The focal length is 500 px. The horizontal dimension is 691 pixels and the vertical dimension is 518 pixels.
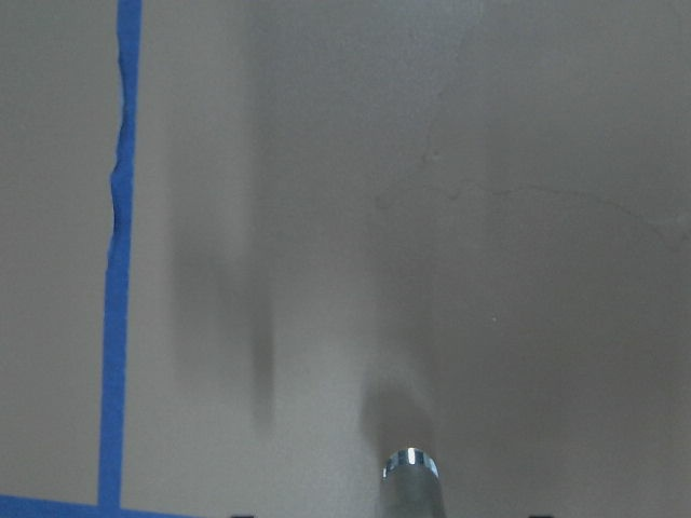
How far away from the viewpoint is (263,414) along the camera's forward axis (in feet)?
0.650

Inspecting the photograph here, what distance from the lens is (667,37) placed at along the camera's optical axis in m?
0.179

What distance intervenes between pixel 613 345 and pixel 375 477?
10.4 cm

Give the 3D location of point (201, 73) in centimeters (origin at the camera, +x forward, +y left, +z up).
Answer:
(19.3, 5.6, 7.1)

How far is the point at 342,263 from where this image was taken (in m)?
0.193

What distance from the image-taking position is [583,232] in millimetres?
185

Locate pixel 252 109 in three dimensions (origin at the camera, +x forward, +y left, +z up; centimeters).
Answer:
(19.2, 3.6, 5.7)

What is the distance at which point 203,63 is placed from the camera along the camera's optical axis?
0.632 feet

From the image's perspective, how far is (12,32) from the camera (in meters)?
0.198

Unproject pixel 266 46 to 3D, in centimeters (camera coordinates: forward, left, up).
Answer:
(19.1, 3.0, 8.1)

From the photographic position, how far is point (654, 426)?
0.611 feet

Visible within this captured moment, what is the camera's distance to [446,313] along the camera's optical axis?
0.625 feet

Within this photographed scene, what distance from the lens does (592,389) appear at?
187 millimetres

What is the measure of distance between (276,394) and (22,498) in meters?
0.119

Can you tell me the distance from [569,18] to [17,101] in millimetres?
216

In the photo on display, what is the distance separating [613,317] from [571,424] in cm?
4.3

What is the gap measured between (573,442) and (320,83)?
168mm

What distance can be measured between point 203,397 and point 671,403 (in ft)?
0.588
